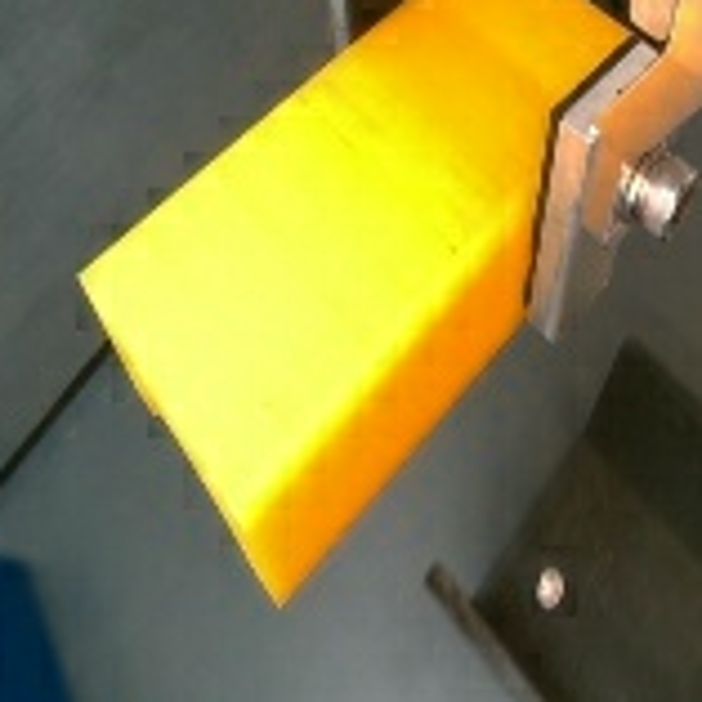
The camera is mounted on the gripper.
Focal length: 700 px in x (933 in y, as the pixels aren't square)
### Depth of the point at column 198, row 681 from the viewer in mm?
Approximately 320 mm.

### Tell me how far into the scene the point at column 641, row 623 sits, measured from the camera. Use mm.
Approximately 262 mm.

### please estimate depth for the point at column 283, row 377
Use mm.
Approximately 112 mm.

### Kindly provide the distance between the point at column 641, row 623 and the point at column 73, row 516. Use mm.
Approximately 272 mm.

### Say the depth of the point at column 73, row 516. Use mm.
Approximately 367 mm.

### Of the point at column 391, row 404 and the point at column 172, row 552, which lies nearer to the camera?
The point at column 391, row 404.

